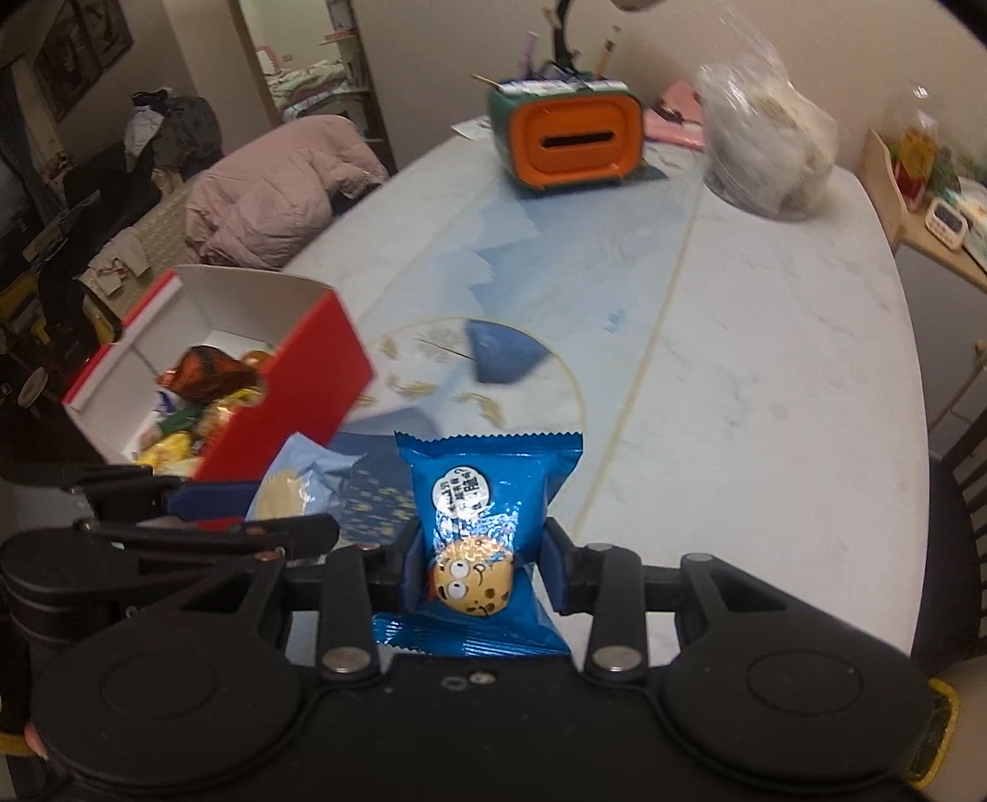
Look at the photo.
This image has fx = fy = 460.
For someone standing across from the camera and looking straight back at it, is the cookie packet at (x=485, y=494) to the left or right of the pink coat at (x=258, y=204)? Left
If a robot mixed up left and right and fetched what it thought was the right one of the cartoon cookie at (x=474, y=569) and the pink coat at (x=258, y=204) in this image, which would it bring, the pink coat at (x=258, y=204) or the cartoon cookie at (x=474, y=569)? The pink coat
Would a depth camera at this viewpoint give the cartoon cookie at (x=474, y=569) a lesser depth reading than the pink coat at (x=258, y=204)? Yes
